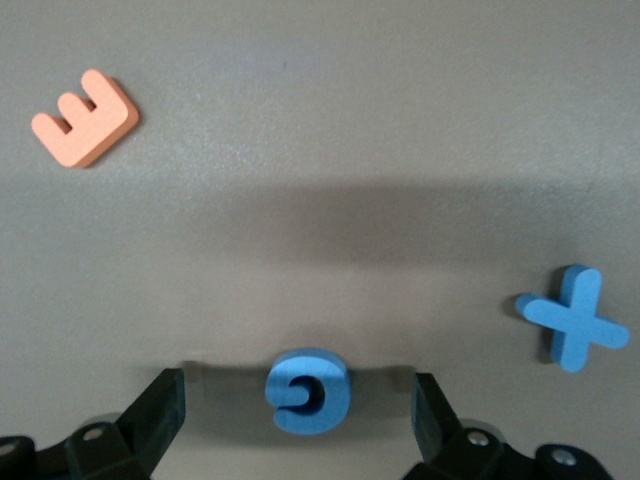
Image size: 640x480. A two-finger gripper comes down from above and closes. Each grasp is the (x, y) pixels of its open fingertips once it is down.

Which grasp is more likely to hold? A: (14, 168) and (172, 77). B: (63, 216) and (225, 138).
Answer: A

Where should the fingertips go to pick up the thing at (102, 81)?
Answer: [[50, 69], [129, 172]]

